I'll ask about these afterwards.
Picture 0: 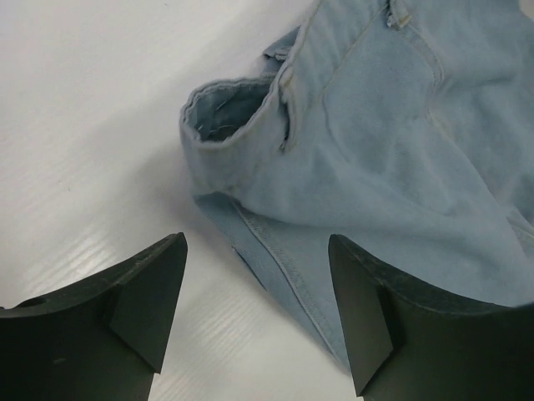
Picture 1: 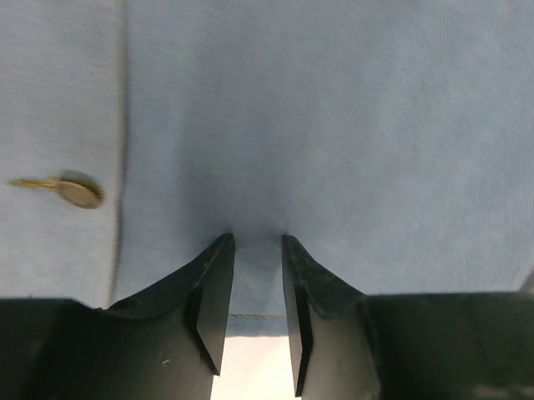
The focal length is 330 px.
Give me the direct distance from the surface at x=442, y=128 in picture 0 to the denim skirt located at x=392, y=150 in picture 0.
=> Approximately 68 millimeters
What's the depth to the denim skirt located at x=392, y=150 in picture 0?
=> Approximately 271 millimeters
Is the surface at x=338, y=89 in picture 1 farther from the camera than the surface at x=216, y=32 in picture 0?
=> Nope
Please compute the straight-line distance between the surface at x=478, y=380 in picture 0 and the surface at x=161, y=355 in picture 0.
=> Approximately 105 millimeters
